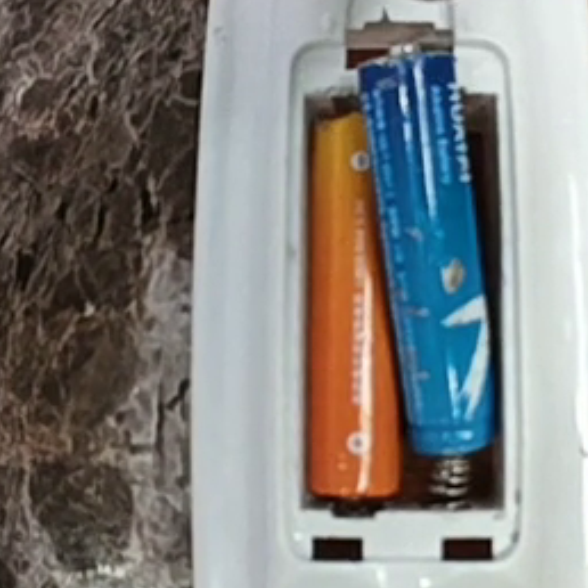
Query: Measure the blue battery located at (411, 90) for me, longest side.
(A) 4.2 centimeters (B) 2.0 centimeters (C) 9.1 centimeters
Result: A
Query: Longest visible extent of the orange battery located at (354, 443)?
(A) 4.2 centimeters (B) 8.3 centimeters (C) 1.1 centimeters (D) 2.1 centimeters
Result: A
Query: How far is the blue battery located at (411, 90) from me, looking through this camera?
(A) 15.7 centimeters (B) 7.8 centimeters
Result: B
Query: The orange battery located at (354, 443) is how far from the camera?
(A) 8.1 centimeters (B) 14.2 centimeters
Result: A
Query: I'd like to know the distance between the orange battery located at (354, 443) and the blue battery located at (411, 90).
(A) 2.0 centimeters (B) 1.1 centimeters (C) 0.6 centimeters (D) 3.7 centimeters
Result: D
